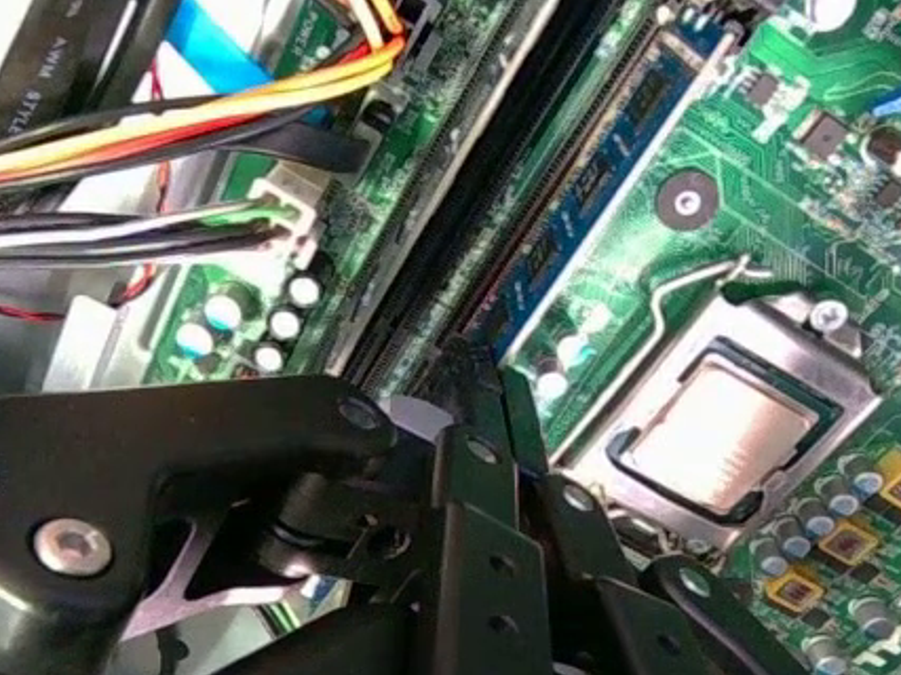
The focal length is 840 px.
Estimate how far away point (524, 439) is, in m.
0.146
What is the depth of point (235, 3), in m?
0.158
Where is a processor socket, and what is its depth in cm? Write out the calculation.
Pixel: (705, 433)
Endpoints: (630, 513), (808, 330)
Size in the image = sqrt((808 - 630)**2 + (513 - 330)**2) = 255 px
Physical size ~ 5.6 cm
Distance = focal length * physical size / size in the image = 840 * 5.6 / 255 = 18.4 cm
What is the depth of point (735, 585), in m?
0.212
